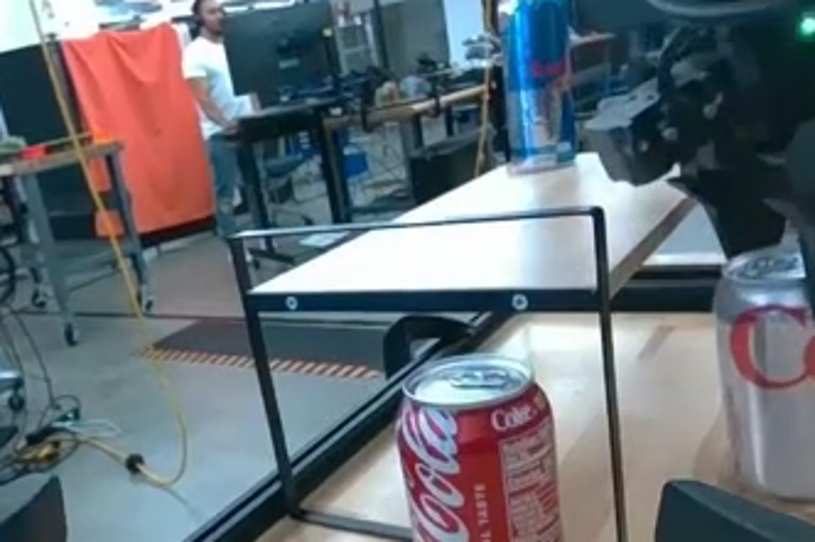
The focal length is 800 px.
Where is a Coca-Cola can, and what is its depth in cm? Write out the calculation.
Position in the image: (477, 447)
Edges: (410, 511), (559, 496)
Size in pixels = √((559 − 410)² + (511 − 496)²) = 150 px
Actual size ≈ 6.1 cm
Depth = focal length × actual size / size in pixels = 800 × 6.1 / 150 = 32.5 cm
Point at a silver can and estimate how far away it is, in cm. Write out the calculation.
Position in the image: (794, 374)
Edges: (786, 245), (806, 500)
Size in pixels = √((806 − 786)² + (500 − 245)²) = 256 px
Actual size ≈ 13.0 cm
Depth = focal length × actual size / size in pixels = 800 × 13.0 / 256 = 40.6 cm
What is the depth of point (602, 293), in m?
0.334
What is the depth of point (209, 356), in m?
3.767
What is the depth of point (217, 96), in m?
4.772
